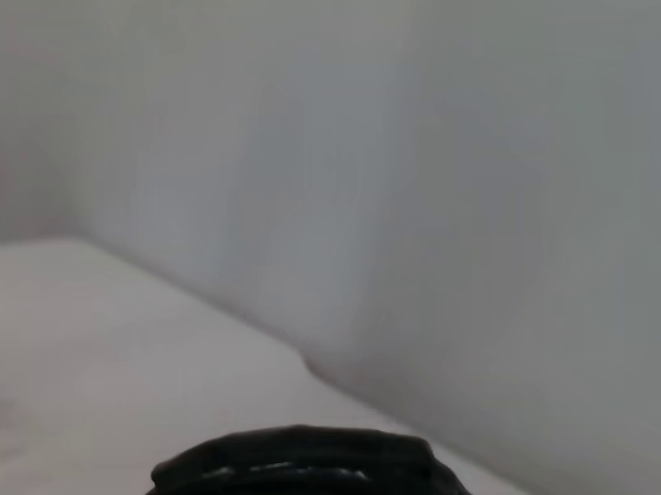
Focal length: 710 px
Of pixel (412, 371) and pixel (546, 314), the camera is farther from pixel (412, 371).
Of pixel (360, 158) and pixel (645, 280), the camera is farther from pixel (360, 158).
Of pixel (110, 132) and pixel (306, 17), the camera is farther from pixel (110, 132).
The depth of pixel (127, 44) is 77.0 centimetres.
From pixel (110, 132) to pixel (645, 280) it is 59.9 centimetres.
